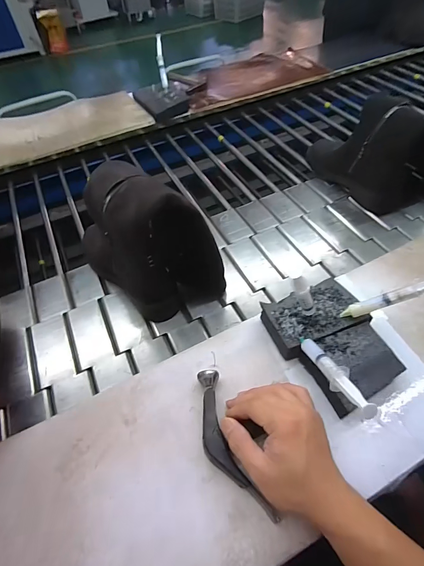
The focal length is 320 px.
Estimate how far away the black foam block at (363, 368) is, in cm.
41.7
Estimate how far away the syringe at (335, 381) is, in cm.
34.9
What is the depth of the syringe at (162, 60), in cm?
95.6
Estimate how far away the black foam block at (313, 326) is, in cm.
45.7
